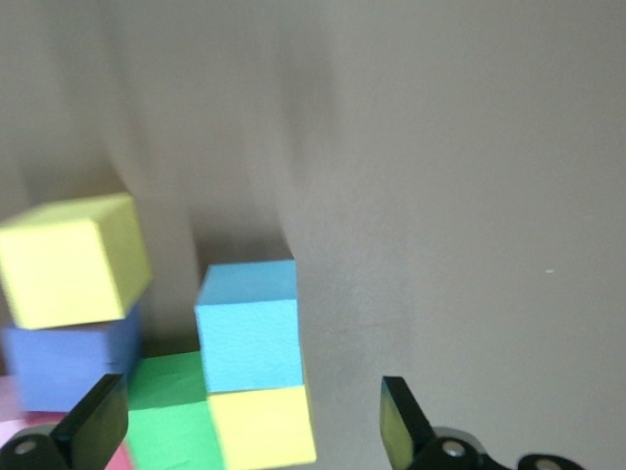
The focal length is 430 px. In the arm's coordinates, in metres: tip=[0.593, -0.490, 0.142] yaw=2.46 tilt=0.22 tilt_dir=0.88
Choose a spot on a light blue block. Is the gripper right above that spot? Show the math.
Light blue block: pixel (246, 305)
Where the gripper would land: (261, 315)
Error right in the picture: about -0.007 m
Error up in the picture: about 0.006 m
Picture right, in the arm's axes = (cos(yaw), sin(yaw)) = (cos(2.46), sin(2.46)) = (-0.777, 0.630)
Picture up, in the arm's axes = (-sin(yaw), cos(yaw)) = (-0.630, -0.777)
Move = error right * picture right + error up * picture up = -0.007 * (-0.777, 0.630) + 0.006 * (-0.630, -0.777) = (0.002, -0.009) m
New position = tip + move = (0.593, -0.490) + (0.002, -0.009) = (0.595, -0.499) m
Length of the move = sqrt(0.002^2 + (-0.009)^2) = 0.009 m
Lined up (within 0.02 m)? 0.009 < 0.02, so yes
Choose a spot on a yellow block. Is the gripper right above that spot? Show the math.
Yellow block: pixel (263, 428)
Where the gripper would land: (261, 315)
Error right in the picture: about -0.002 m
Error up in the picture: about -0.076 m
Picture right, in the arm's axes = (cos(yaw), sin(yaw)) = (cos(2.46), sin(2.46)) = (-0.777, 0.630)
Picture up, in the arm's axes = (-sin(yaw), cos(yaw)) = (-0.630, -0.777)
Move = error right * picture right + error up * picture up = -0.002 * (-0.777, 0.630) + (-0.076) * (-0.630, -0.777) = (0.049, 0.058) m
New position = tip + move = (0.593, -0.490) + (0.049, 0.058) = (0.642, -0.432) m
Length of the move = sqrt(0.049^2 + 0.058^2) = 0.076 m
Lined up (within 0.02 m)? 0.076 >= 0.02, so no
